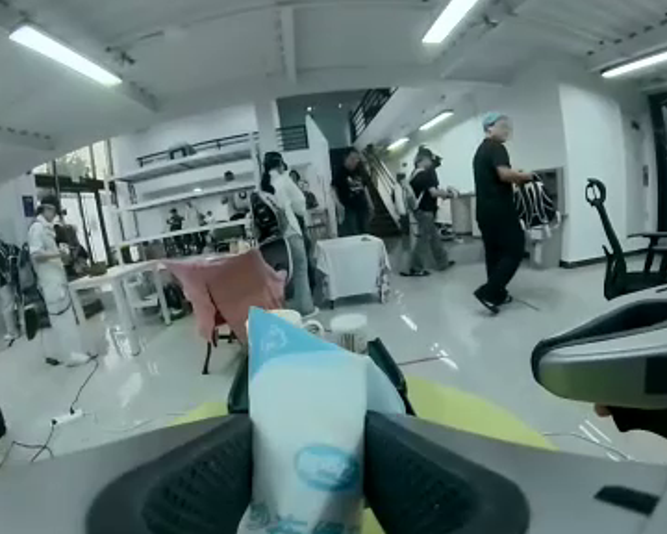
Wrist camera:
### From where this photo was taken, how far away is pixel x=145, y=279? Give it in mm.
3410 mm

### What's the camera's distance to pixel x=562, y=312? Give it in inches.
93.0 in

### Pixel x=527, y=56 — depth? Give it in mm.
3202 mm

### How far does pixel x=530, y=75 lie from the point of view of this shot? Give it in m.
3.424 m

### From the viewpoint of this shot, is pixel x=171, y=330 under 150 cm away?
No

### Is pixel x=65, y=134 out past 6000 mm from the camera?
No

